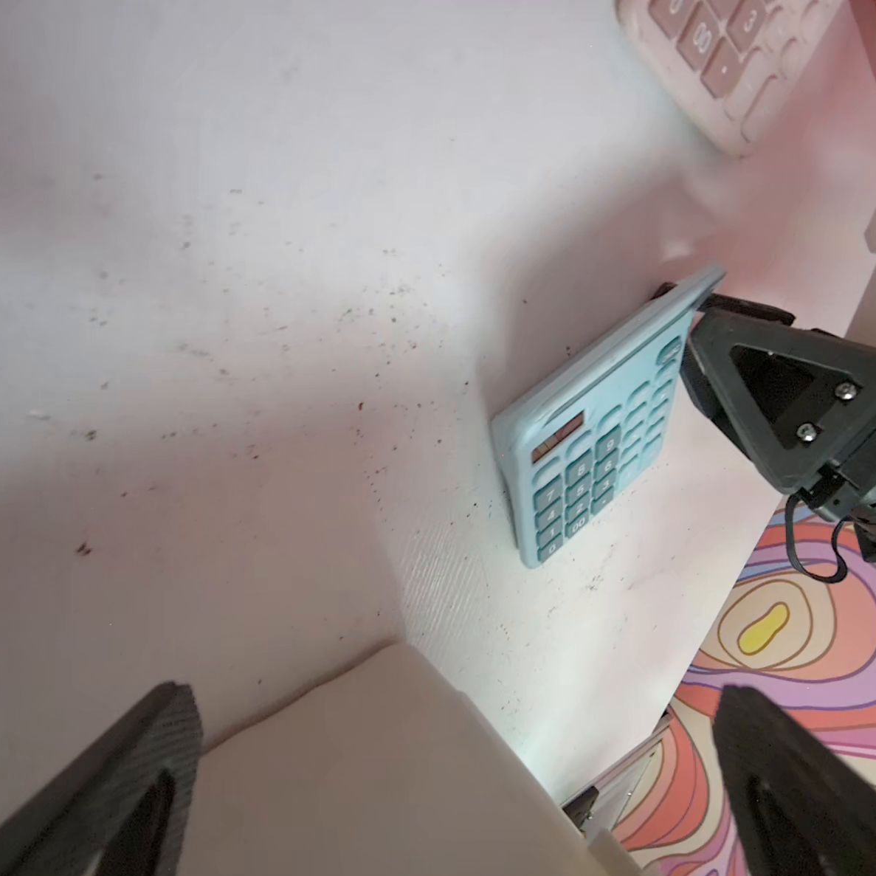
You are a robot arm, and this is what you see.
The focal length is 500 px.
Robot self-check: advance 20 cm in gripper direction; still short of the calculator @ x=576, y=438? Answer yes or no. No.
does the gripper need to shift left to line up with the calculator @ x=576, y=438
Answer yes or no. No.
